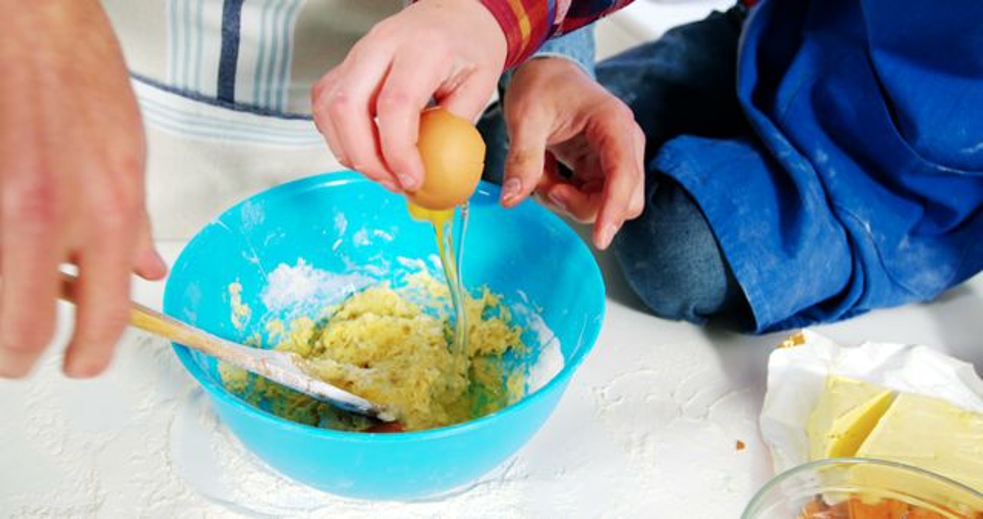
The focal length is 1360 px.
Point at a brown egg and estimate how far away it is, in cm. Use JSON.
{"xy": [447, 160], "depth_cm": 71.7}
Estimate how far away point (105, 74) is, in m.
0.596
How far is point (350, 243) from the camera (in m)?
0.905
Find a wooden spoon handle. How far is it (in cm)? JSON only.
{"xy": [171, 329], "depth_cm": 71.6}
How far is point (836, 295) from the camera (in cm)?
96.7
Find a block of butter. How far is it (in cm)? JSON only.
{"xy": [845, 416], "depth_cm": 80.7}
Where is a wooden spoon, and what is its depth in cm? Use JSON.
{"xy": [244, 357], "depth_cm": 75.8}
